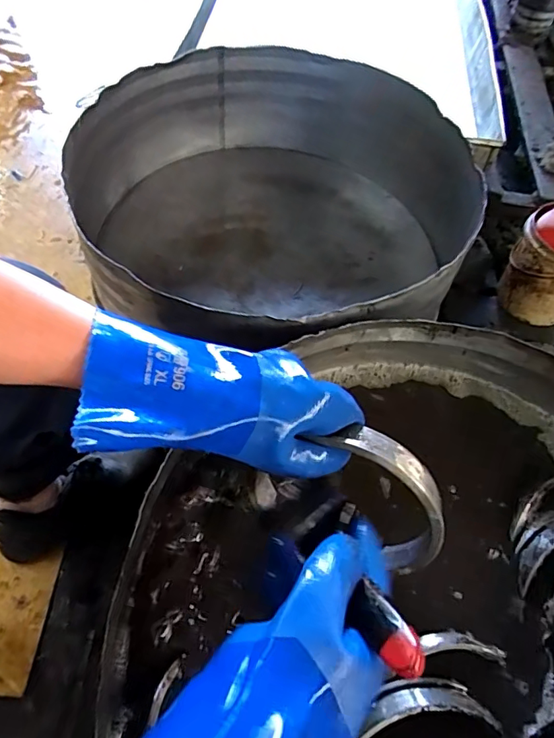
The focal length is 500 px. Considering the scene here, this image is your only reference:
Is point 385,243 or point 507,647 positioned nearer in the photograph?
point 507,647

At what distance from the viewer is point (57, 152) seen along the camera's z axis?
1.240 meters

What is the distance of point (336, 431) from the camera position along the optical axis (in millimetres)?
397

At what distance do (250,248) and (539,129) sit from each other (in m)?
0.879

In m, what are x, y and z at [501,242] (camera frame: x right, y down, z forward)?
(0.496, -0.280, 1.103)

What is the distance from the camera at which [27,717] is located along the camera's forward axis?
648 millimetres

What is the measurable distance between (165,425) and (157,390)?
1.03 inches

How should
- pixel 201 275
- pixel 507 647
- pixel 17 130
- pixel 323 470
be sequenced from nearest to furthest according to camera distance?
pixel 323 470
pixel 507 647
pixel 201 275
pixel 17 130

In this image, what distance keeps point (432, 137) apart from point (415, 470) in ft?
2.080

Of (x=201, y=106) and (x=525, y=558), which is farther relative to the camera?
(x=201, y=106)

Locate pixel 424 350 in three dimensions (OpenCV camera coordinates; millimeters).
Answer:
(175, -22, 591)

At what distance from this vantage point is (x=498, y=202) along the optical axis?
1.118 meters

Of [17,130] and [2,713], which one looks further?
[17,130]

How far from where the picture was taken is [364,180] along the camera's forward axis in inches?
38.65

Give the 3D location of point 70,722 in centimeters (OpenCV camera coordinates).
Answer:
(-27.0, 46.2, 65.0)

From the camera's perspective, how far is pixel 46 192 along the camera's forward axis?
1.180 metres

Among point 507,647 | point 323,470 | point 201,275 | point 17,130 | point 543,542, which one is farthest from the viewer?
point 17,130

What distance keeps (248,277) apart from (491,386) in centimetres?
42.1

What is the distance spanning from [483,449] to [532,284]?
50.0 cm

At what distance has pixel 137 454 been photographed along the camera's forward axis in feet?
2.543

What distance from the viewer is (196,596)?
0.455m

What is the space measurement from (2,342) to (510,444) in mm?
518

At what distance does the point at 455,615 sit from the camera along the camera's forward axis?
0.466 metres
